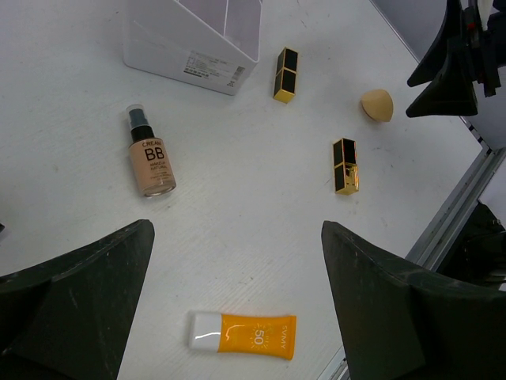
In this photo, would you say the white box at x=190, y=47 is down or up from the BB cream bottle? Up.
If the white box at x=190, y=47 were moved to the right, would it end up farther from the gripper? (yes/no) No.
Would moving right or moving left take the gripper away from the BB cream bottle? Right.
